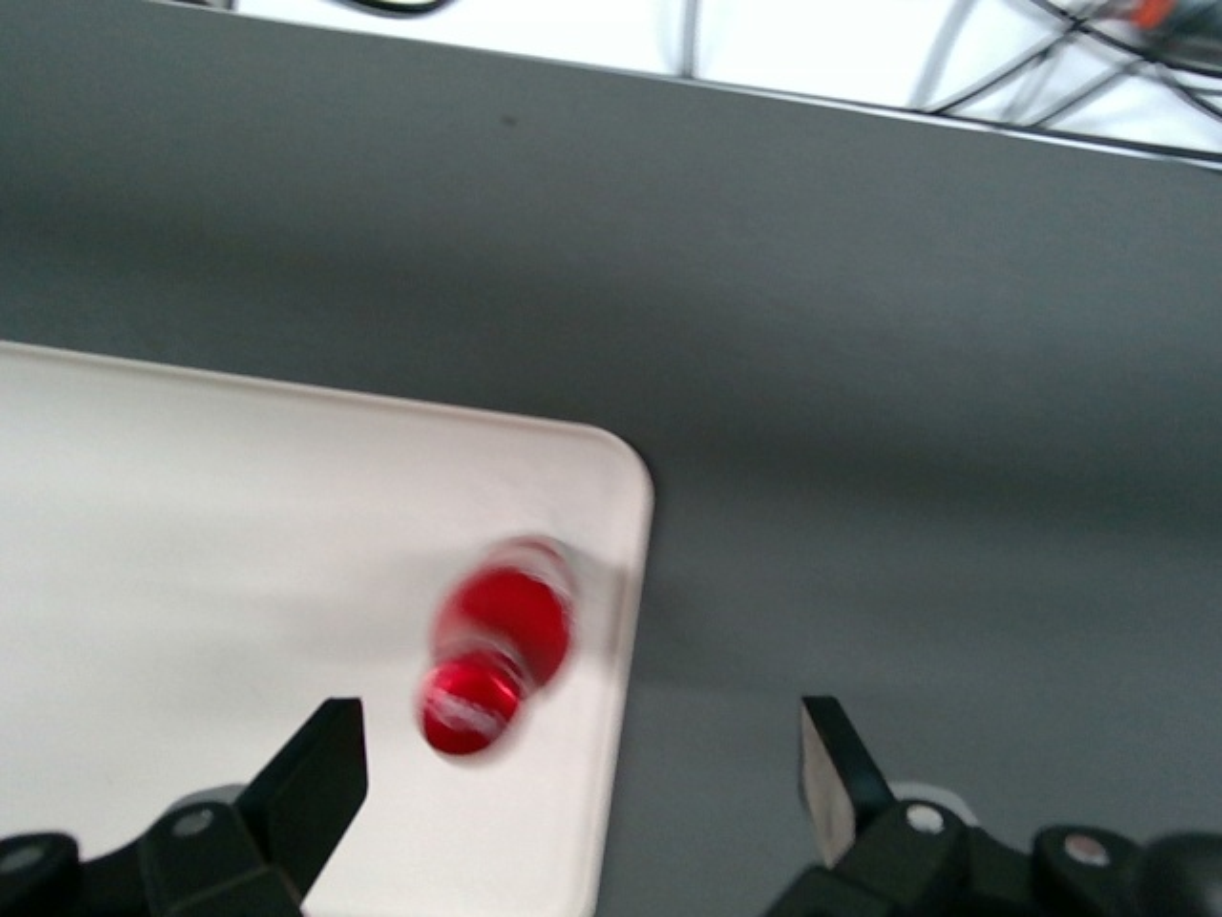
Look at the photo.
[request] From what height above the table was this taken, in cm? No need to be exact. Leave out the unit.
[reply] 38
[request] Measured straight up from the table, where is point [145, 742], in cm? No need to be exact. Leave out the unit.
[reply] 0
